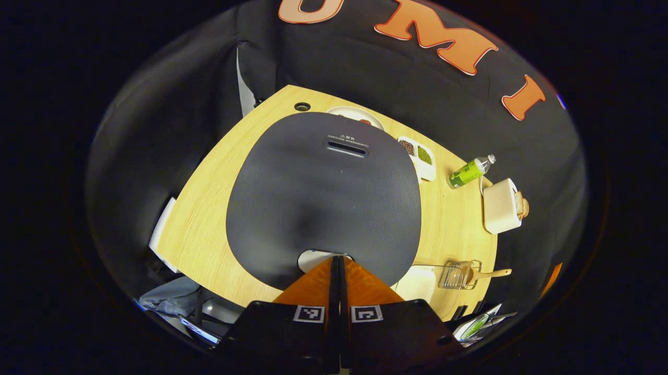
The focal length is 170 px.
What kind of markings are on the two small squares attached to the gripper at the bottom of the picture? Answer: They have blocky black-and-white patterns, like the square tags that cameras use for tracking.
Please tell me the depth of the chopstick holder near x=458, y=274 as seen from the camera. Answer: 0.279 metres
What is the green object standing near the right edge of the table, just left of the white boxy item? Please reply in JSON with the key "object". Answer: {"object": "bottle"}
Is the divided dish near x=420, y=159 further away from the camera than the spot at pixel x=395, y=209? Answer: yes
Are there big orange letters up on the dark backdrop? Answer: Yes, large orange letters are visible along the top of the dark backdrop.
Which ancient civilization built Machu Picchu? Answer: The Inca
